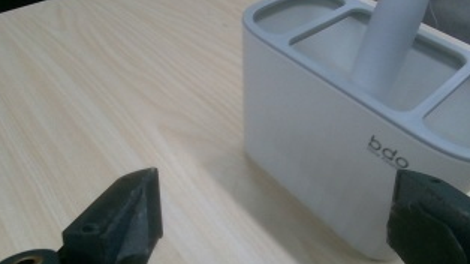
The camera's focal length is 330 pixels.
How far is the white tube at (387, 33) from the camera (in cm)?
15.8
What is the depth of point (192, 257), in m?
0.213
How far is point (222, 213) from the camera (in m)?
0.234
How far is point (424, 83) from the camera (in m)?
0.189
